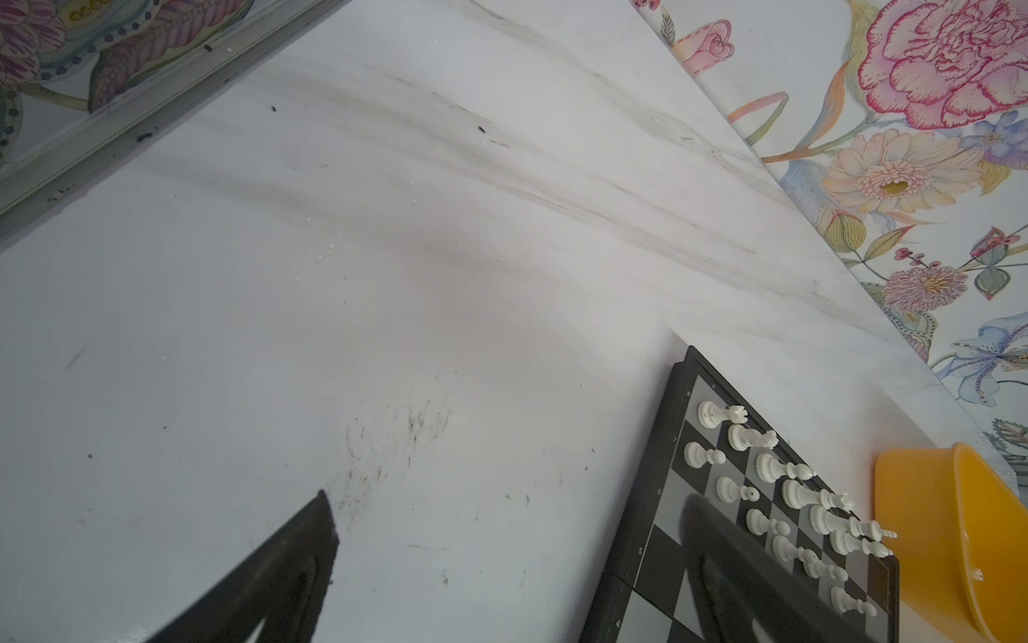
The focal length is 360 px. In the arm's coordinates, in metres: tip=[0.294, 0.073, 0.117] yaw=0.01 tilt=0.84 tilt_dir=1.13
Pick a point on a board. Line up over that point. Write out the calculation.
Board: pixel (644, 608)
Where the gripper would land: (413, 470)
Gap right in the picture ≈ 0.133 m
Gap up in the picture ≈ -0.076 m
Picture right, in the arm's axes = (cos(yaw), sin(yaw)) = (cos(0.01), sin(0.01)) = (1.000, 0.010)
Picture up, in the arm's axes = (-sin(yaw), cos(yaw)) = (-0.010, 1.000)
Move = gap right · picture right + gap up · picture up = 0.133 · (1.000, 0.010) + (-0.076) · (-0.010, 1.000) = (0.134, -0.075) m
Goal = tip + move = (0.294, 0.073) + (0.134, -0.075) = (0.428, -0.002) m
Length of the move = √(0.134² + (-0.075)²) = 0.154 m
Lined up to begin with (within 0.02 m)? 0.154 ≥ 0.02, so no
